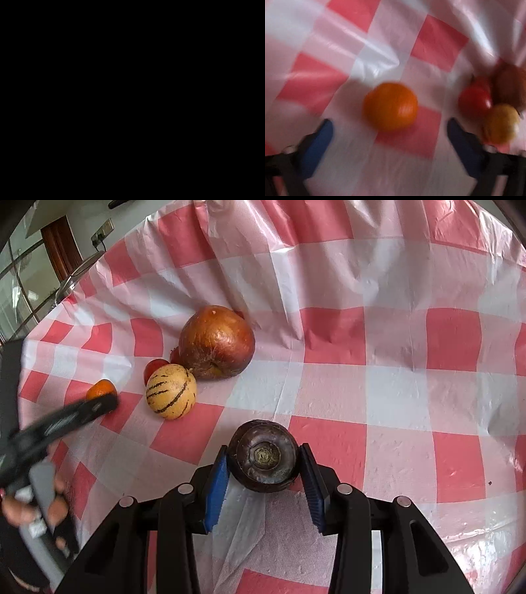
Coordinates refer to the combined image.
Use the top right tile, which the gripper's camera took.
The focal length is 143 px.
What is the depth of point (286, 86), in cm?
10.1
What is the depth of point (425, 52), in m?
0.168
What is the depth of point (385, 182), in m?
0.097
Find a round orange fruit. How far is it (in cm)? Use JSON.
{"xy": [390, 105], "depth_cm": 10.5}
